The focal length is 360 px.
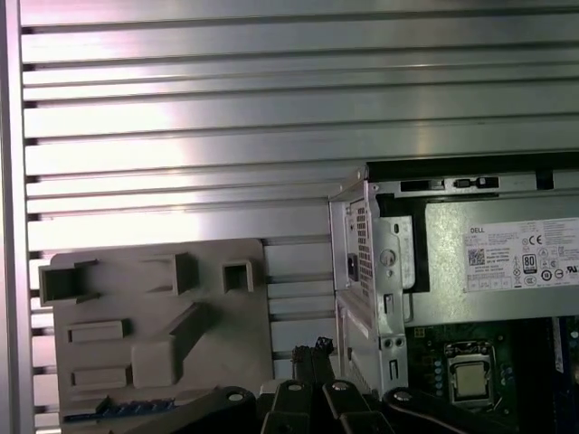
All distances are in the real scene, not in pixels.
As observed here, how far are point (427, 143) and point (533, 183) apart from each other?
0.18 m

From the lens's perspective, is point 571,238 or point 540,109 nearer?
point 571,238

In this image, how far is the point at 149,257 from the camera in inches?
12.98

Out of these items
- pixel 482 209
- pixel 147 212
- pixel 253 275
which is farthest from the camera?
pixel 147 212

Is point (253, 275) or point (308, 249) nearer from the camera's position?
point (253, 275)

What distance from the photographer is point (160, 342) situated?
230mm

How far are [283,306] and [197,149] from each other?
0.614ft

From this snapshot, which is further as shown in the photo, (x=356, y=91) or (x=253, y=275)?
(x=356, y=91)

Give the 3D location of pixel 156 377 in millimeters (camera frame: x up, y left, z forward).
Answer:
(-99, 84, 227)

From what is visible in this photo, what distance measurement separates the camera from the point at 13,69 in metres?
0.38

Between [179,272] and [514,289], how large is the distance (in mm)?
270

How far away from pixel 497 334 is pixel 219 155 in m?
0.34

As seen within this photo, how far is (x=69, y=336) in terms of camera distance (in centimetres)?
35.1

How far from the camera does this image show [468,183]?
213 millimetres

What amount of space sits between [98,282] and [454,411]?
35.9 cm

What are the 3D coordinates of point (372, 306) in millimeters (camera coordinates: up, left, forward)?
(-50, -50, 212)

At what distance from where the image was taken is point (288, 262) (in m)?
0.38

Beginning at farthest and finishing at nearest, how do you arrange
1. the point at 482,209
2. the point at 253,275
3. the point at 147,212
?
the point at 147,212 > the point at 253,275 > the point at 482,209

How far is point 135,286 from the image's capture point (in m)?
0.36

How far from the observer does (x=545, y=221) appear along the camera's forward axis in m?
0.22

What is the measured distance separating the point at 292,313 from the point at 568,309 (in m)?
0.23

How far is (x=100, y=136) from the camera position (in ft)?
1.23

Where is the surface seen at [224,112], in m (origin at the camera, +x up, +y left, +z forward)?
(0.116, 0.067, 0.378)
